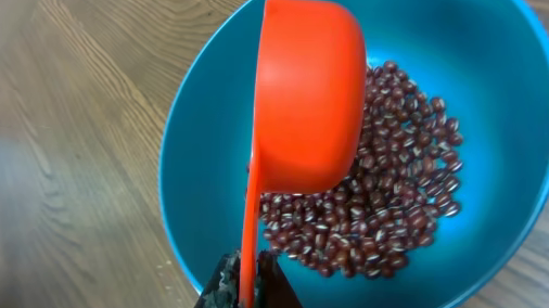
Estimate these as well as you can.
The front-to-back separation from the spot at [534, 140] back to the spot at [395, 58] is 77 mm.
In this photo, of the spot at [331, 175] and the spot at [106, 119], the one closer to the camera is the spot at [331, 175].
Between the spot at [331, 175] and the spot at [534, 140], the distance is 75 mm.
